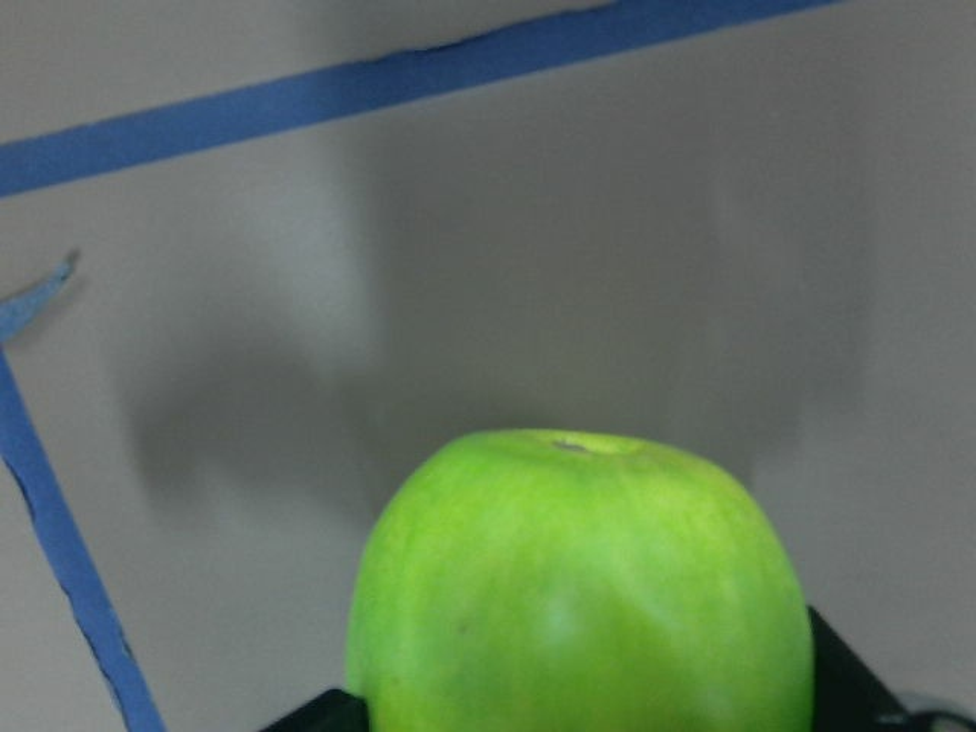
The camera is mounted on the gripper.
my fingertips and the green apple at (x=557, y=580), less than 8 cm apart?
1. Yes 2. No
1
